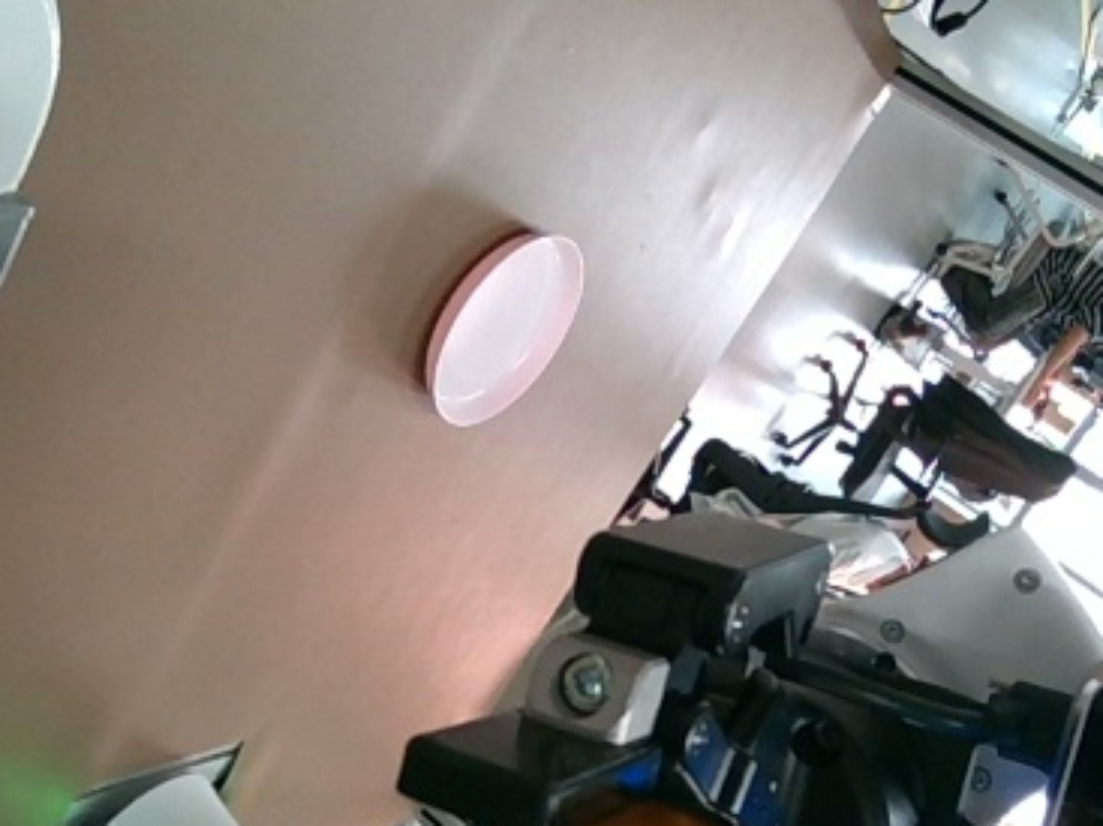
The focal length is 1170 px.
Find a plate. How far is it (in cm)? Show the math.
Pixel: (503, 322)
Opposite edges: (442, 417), (560, 239)
Size in pixels = sqrt((560 - 442)^2 + (417 - 239)^2) = 214 px
Physical size ≈ 18.1 cm
Depth = focal length * physical size / size in pixels = 1170 * 18.1 / 214 = 99.0 cm
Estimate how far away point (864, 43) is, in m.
1.307
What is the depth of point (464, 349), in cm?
95.8
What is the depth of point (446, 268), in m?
0.889
